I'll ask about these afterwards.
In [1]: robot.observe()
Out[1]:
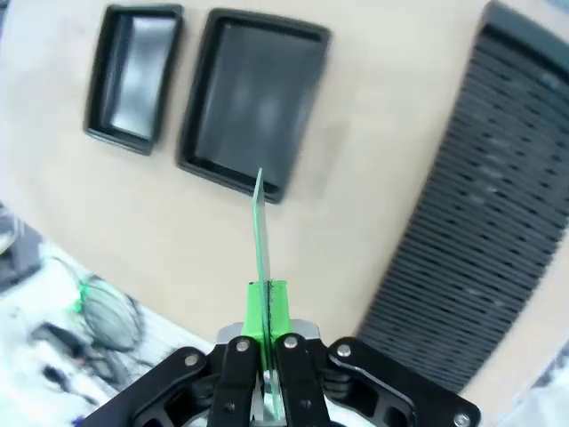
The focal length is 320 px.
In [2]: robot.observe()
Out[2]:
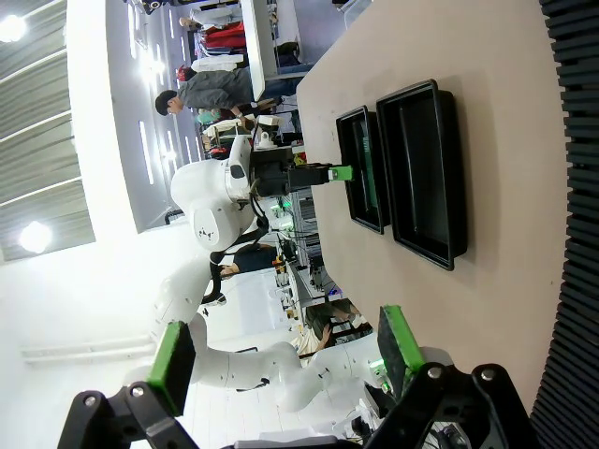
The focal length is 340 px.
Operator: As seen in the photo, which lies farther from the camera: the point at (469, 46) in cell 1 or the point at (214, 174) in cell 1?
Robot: The point at (214, 174) in cell 1.
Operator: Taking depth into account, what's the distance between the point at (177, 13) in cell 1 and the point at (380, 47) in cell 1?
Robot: Around 229 millimeters.
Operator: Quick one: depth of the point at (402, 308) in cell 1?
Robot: Around 345 millimeters.
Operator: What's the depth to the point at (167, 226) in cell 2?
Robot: Around 4258 millimeters.
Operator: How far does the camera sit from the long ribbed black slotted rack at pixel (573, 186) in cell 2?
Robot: Around 161 millimeters.
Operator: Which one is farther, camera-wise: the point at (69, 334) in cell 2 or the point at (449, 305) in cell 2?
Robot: The point at (69, 334) in cell 2.
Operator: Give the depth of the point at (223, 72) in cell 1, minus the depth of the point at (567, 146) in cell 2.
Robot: 177 millimeters.
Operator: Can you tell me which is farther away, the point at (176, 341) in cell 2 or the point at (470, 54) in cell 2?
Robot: The point at (470, 54) in cell 2.
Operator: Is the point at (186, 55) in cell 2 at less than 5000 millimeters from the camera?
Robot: No.
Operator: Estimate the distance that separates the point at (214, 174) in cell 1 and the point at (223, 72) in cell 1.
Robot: Around 120 millimeters.
